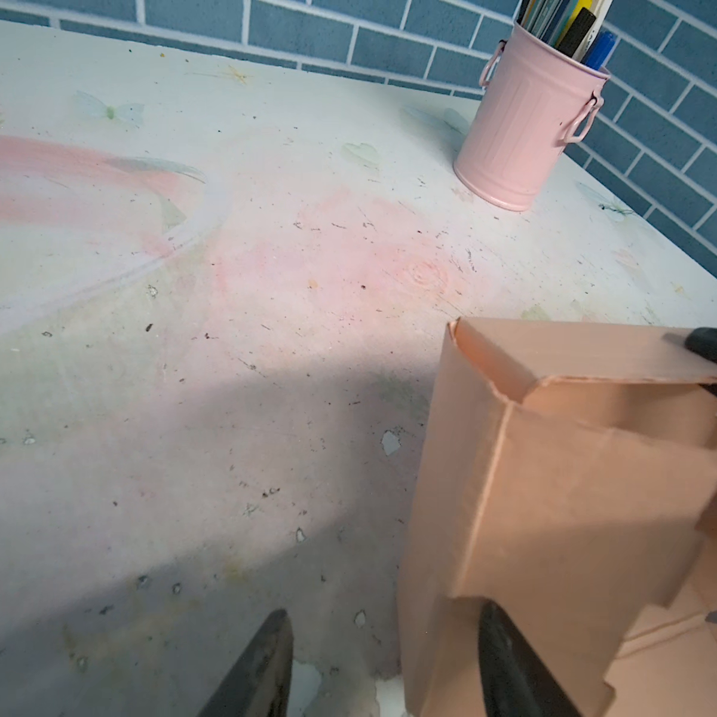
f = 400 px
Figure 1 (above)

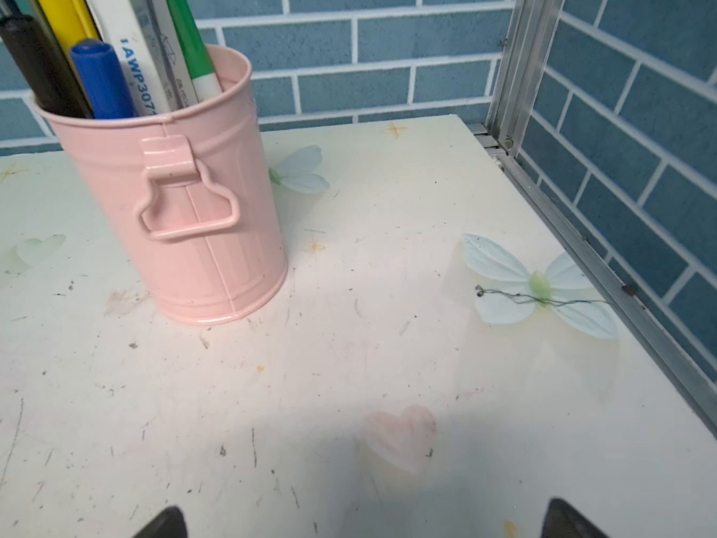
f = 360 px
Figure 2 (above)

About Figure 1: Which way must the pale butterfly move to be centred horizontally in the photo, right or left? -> right
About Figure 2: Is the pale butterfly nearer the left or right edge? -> right
